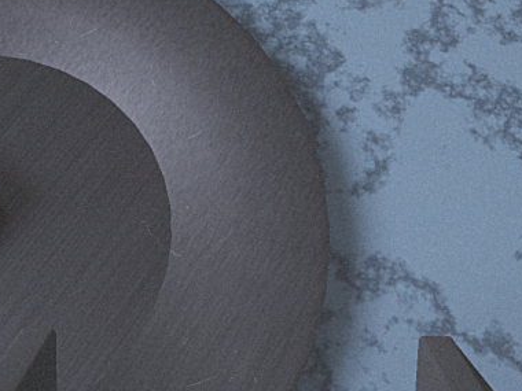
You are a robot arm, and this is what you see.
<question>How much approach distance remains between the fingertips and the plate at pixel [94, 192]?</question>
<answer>It's 13.4 centimetres.</answer>
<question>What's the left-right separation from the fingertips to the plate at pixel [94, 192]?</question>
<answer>It's 4.9 centimetres left.</answer>
